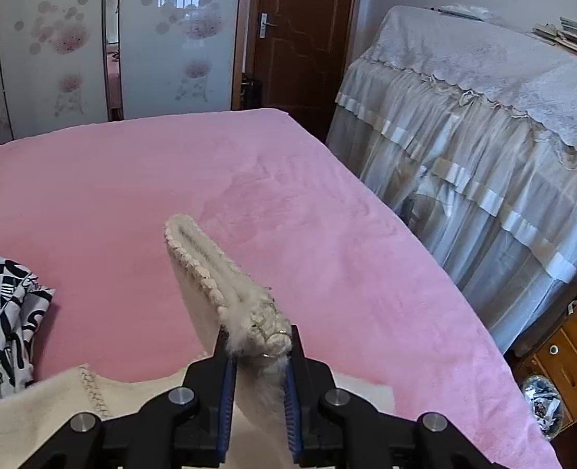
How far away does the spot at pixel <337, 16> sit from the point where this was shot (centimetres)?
I'd estimate 230.1 cm.

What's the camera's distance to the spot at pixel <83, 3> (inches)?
I'd estimate 45.8 in.

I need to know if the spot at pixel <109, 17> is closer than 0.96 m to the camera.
No

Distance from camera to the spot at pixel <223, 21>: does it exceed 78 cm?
Yes

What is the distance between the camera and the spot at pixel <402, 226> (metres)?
It's about 0.736 m away.

